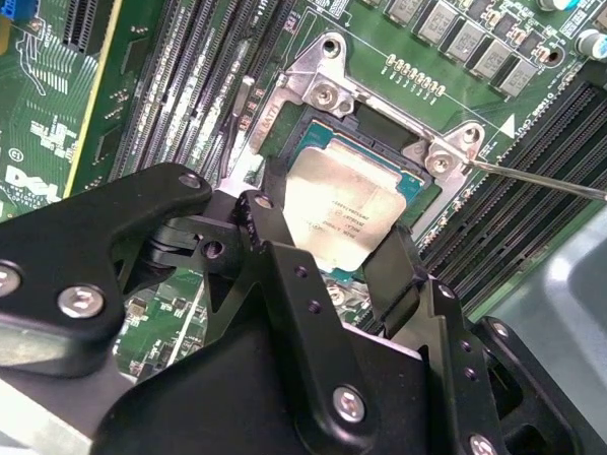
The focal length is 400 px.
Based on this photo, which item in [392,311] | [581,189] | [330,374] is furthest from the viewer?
[392,311]

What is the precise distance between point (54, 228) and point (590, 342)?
165mm

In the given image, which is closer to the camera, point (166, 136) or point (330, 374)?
point (330, 374)

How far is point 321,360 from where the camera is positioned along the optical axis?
0.067 metres

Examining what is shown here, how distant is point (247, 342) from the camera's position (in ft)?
0.242

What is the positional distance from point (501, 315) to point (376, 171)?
93 mm

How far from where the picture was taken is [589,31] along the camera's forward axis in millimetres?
121

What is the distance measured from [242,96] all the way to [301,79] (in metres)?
0.021

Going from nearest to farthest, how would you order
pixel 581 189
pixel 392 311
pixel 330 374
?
1. pixel 330 374
2. pixel 581 189
3. pixel 392 311

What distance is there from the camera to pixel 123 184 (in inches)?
3.63

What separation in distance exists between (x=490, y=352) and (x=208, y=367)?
0.251 ft

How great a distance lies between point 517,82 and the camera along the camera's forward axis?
0.405ft

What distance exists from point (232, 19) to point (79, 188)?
0.231ft

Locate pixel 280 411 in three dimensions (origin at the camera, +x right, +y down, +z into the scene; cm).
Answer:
(-0.4, 3.0, 6.4)

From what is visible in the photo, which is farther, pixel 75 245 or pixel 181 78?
pixel 181 78

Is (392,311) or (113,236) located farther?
(392,311)

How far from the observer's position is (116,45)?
3.98 inches

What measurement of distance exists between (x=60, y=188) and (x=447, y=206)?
15.0 centimetres

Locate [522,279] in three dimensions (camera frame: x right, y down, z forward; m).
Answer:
(0.094, 0.023, 0.171)

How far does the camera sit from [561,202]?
0.150m

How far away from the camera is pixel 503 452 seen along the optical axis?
7.0 cm

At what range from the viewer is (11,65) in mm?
132

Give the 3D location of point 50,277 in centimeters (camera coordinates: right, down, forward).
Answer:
(-3.9, 0.8, 6.2)
